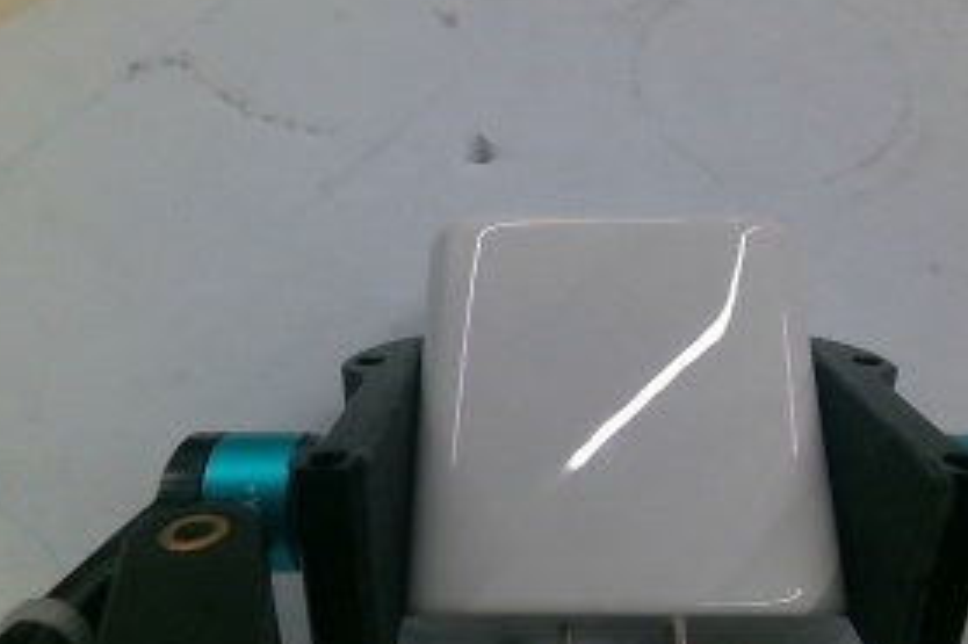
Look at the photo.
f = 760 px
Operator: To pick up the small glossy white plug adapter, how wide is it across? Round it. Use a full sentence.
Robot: The small glossy white plug adapter has a width of 4 centimetres.
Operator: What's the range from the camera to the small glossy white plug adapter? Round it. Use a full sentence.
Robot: From the lens, the small glossy white plug adapter is about 8 centimetres away.
